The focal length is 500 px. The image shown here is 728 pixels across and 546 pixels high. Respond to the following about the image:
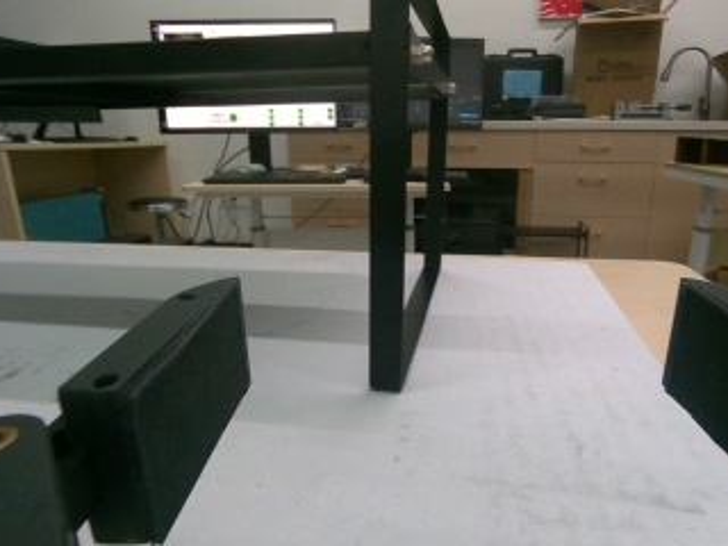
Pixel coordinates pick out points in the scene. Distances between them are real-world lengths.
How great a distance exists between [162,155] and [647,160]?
2.742 metres

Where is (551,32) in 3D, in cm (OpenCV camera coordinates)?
(108.5, -138.9, 276.3)

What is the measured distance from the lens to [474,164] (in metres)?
2.289

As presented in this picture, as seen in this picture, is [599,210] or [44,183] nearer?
[599,210]

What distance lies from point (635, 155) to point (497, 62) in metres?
1.129

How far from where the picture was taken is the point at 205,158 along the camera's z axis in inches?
123.65

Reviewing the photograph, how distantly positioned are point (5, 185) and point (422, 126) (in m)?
1.949

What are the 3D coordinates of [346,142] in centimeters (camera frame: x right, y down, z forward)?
(-7.6, -63.0, 240.2)

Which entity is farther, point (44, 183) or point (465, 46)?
point (44, 183)

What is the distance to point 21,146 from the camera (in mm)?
2452

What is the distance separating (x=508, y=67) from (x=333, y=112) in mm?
1630

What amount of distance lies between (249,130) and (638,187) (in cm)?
164.4

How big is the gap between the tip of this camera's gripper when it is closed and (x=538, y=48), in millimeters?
3154

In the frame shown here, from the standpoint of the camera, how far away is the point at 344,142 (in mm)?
2405

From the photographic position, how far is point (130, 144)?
3.006m

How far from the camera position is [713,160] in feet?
4.956

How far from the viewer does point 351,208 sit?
230.2 cm

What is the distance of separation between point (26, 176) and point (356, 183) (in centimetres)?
220.4

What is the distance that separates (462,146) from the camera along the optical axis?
2.289 meters

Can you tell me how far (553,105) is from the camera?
2.219 meters

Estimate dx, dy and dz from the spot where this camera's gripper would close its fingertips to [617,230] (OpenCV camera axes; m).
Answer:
(1.136, -0.199, 2.045)

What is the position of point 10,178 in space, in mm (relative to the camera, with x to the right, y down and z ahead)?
(-1619, -436, 2423)

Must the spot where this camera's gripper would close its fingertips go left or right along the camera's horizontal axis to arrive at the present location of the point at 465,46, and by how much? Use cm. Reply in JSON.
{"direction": "right", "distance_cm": 34.9}

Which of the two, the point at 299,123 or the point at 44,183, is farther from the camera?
the point at 44,183
